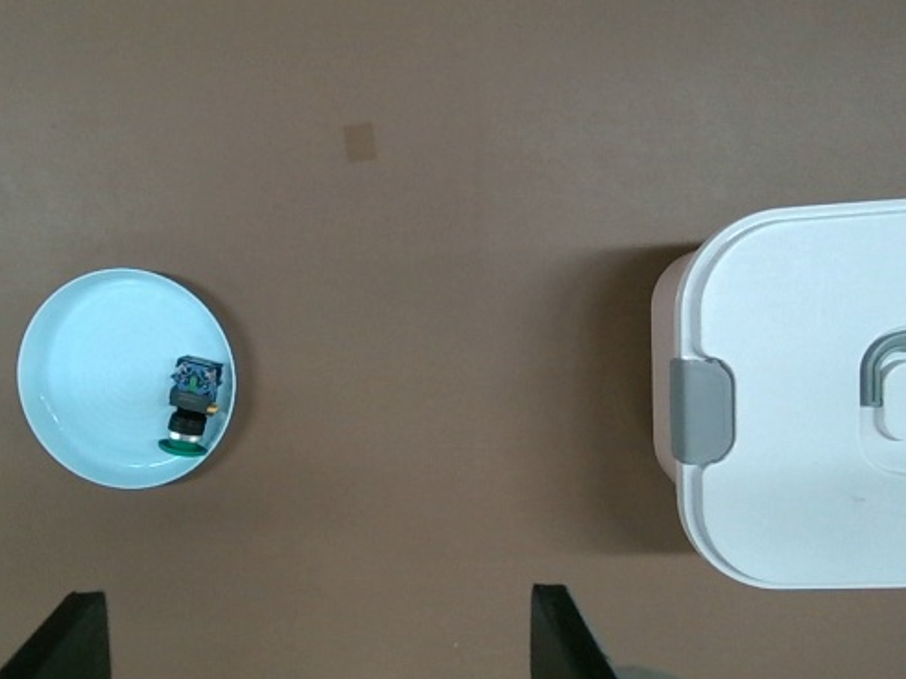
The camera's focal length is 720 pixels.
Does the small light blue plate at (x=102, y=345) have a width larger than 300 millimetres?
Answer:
No
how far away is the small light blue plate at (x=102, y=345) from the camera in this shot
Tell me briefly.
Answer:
The range from the camera to the small light blue plate at (x=102, y=345) is 23.8 inches.
